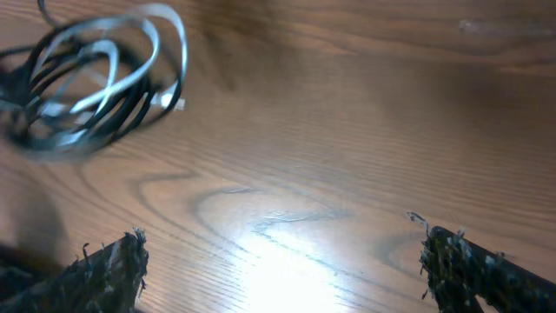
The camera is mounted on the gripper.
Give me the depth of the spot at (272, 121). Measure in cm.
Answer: 34.5cm from the camera.
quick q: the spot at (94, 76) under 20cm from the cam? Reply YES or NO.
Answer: NO
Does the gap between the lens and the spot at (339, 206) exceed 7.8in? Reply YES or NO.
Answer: YES
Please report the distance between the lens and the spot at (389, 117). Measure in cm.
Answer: Maybe 31.1cm.
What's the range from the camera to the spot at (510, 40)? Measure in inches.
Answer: That's 11.2in.
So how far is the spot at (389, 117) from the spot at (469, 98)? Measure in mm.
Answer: 80mm
